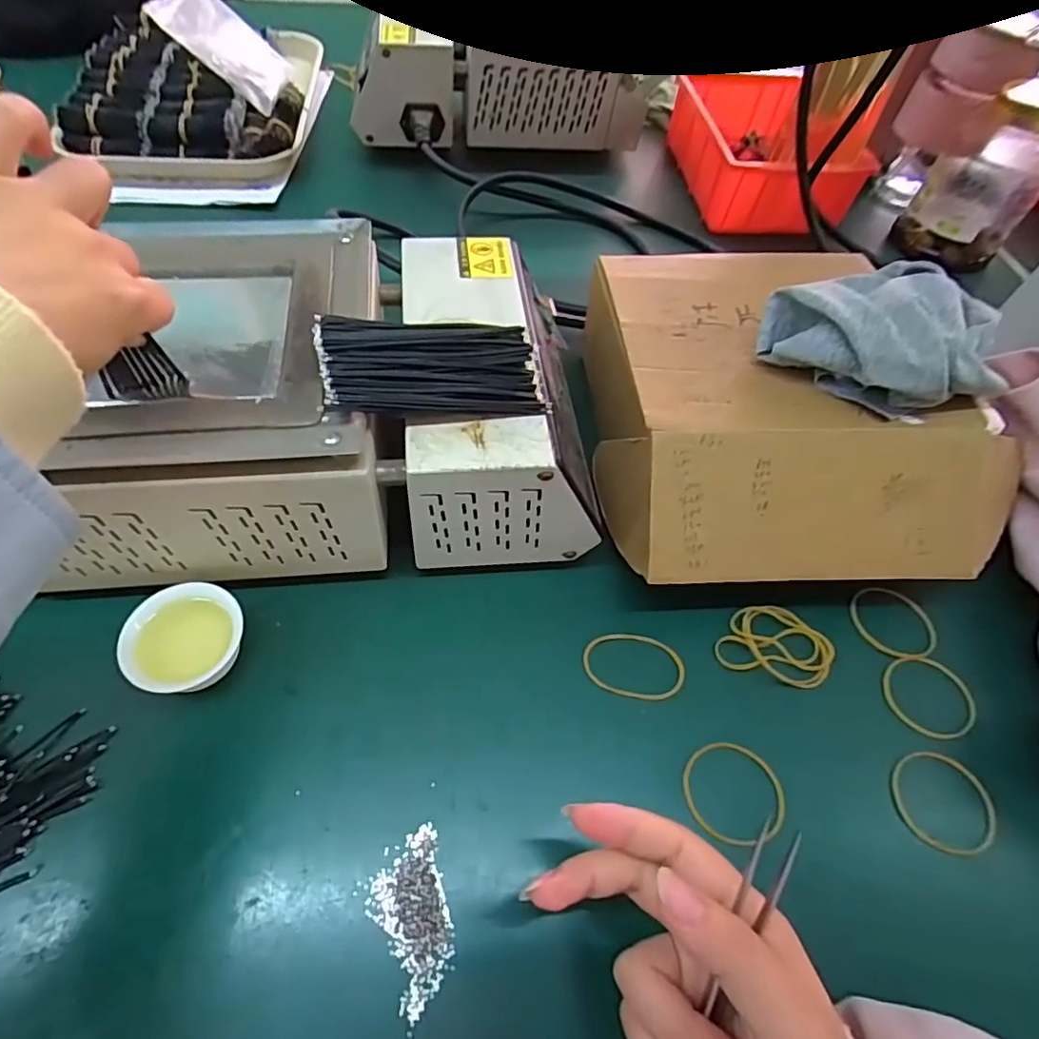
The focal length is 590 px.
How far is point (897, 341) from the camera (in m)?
0.28
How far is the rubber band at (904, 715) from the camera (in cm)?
30.5
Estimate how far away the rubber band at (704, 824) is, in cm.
27.4
